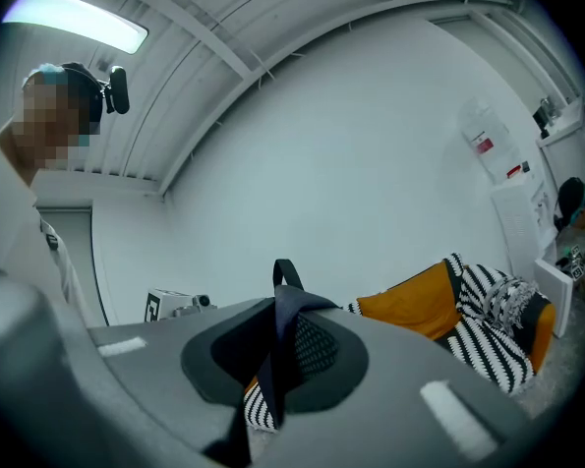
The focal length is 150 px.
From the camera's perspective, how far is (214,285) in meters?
1.552

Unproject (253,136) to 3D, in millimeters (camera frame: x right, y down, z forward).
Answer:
(-373, -954, 1251)

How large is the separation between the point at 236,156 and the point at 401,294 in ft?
5.758

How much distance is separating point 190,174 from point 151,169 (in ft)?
2.381

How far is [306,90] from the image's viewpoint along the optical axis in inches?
39.71

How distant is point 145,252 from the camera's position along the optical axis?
55.96 inches

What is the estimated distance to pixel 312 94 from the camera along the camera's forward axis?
0.994 m

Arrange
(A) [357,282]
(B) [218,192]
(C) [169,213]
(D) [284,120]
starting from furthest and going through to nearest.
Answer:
(C) [169,213], (B) [218,192], (D) [284,120], (A) [357,282]

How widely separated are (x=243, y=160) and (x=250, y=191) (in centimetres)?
33.8

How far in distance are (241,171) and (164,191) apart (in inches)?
65.17

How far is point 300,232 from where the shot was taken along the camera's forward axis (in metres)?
1.127

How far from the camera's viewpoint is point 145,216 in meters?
1.561

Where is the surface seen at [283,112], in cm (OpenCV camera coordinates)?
(-6.5, -110.0, 111.3)

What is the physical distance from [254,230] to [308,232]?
1.622 feet

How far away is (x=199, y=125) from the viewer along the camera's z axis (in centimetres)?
128.9

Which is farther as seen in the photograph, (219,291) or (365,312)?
(219,291)

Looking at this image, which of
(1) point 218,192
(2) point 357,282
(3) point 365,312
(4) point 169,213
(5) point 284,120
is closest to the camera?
(3) point 365,312

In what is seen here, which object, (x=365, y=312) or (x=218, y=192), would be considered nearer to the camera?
(x=365, y=312)

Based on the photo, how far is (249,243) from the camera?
51.83 inches

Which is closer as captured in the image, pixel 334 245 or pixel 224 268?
pixel 334 245

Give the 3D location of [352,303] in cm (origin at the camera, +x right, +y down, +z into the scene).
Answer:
(43.3, 49.7, 98.6)

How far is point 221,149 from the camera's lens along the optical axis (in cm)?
142.2

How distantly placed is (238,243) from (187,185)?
4.082 feet
